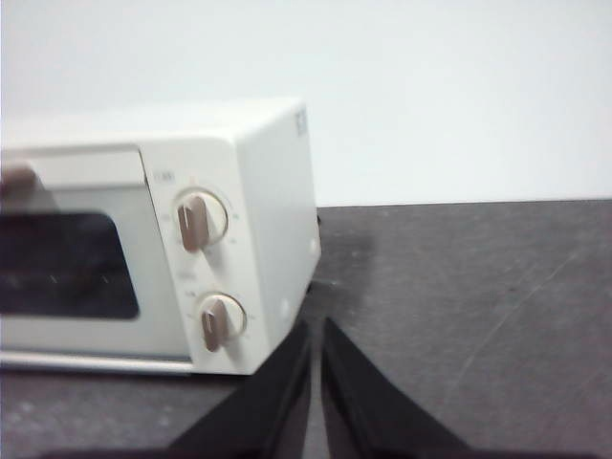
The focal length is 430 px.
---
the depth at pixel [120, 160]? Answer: about 27.3 cm
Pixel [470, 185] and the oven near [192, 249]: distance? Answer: about 54.6 cm
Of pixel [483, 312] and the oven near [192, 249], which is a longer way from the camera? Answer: pixel [483, 312]
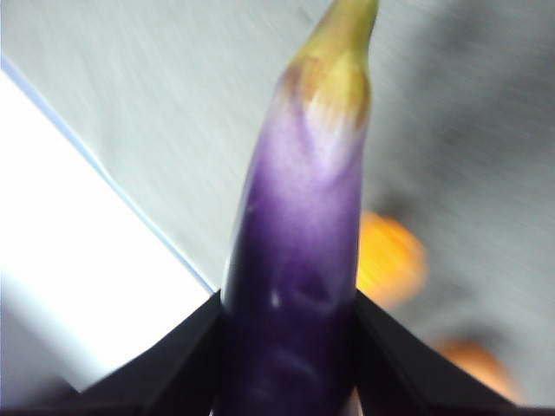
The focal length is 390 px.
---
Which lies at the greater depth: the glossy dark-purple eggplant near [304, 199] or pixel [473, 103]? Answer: pixel [473, 103]
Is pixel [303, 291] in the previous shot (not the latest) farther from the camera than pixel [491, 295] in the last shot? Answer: yes
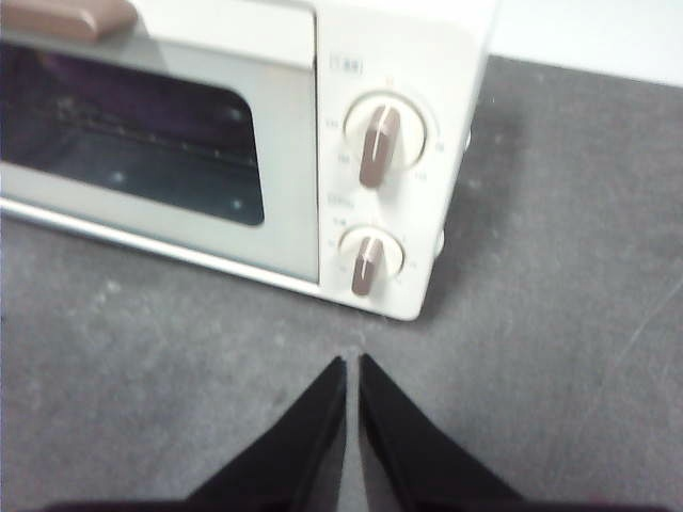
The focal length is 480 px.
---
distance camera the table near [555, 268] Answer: about 36.9 cm
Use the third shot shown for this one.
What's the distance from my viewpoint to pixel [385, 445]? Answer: about 7.8 cm
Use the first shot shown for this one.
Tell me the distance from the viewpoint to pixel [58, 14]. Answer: about 68.6 cm
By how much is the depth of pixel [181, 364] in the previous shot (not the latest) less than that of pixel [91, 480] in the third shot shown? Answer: 17.2 cm
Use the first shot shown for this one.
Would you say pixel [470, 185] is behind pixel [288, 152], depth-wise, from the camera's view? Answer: yes
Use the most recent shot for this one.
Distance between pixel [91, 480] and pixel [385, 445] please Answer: about 23.8 cm
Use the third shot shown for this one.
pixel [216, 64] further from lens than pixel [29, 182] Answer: no
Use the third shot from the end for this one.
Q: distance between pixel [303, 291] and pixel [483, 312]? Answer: about 17.3 cm
